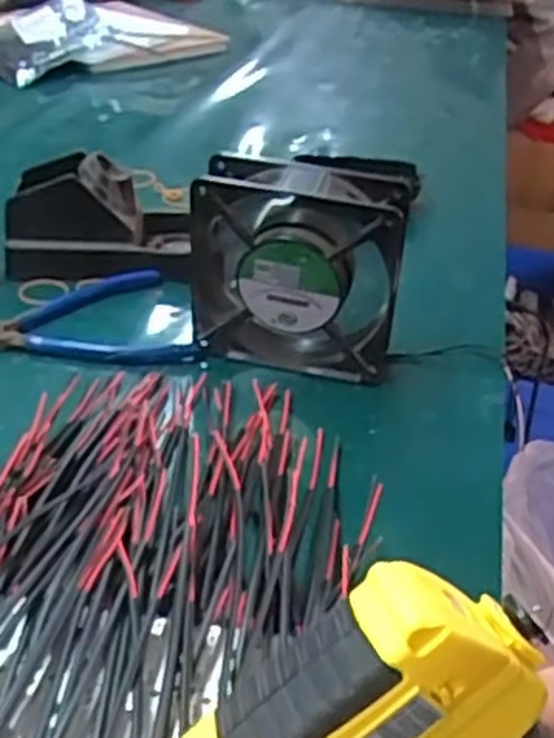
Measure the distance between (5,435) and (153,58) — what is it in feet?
2.555

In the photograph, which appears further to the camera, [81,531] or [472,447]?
[472,447]

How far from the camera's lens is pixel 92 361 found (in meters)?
0.549

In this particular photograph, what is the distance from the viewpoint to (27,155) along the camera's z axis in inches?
35.16

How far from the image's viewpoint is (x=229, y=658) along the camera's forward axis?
0.347 meters

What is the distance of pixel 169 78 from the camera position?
1126 mm

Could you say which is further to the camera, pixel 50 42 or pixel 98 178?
pixel 50 42

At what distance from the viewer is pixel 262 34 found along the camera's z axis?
4.304ft

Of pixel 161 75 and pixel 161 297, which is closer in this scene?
pixel 161 297

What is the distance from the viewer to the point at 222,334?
55.6cm

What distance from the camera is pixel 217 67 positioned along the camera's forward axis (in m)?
1.168

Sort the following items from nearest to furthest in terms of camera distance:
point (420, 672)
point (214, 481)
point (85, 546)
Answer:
point (420, 672) < point (85, 546) < point (214, 481)

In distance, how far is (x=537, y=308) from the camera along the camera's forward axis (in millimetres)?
1831

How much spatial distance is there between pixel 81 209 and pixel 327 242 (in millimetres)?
205

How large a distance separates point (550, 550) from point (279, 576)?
0.534m

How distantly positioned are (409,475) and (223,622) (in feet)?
0.501

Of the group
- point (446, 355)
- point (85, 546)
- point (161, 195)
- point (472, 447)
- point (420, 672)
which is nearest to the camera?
point (420, 672)

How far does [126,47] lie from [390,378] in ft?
2.399

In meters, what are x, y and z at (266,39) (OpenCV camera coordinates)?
(-0.014, -0.475, 1.299)

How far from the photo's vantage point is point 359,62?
1190 millimetres

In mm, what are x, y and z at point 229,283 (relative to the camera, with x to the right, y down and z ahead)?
(-33, -60, 635)

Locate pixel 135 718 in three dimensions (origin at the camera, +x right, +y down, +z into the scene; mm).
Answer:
(-51, 125, 322)

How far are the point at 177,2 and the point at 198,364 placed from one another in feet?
3.605
